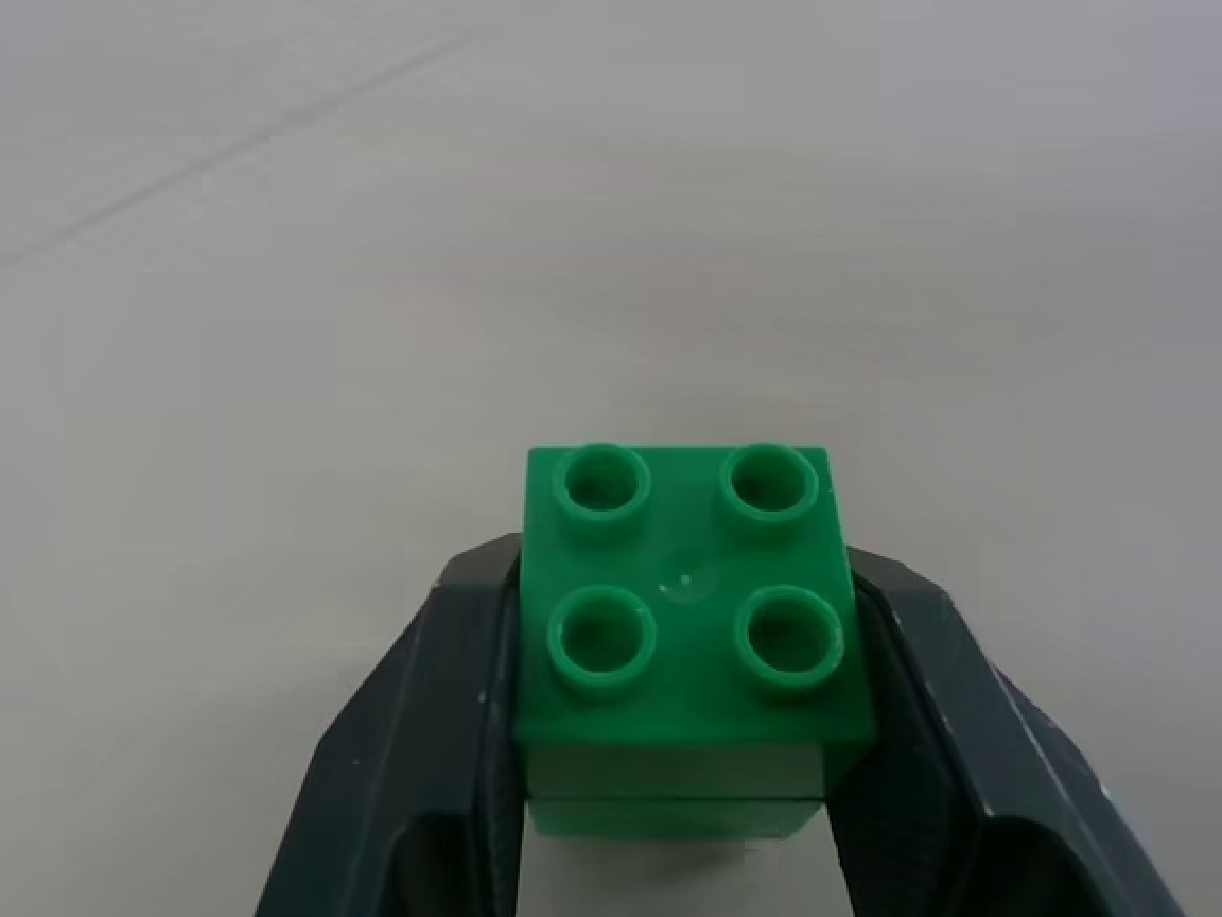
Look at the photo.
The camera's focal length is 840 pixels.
Planning a pinch grasp on the green cube at (686, 631): how wide is it?
3 centimetres
Camera distance of the green cube at (686, 631)?
7 centimetres
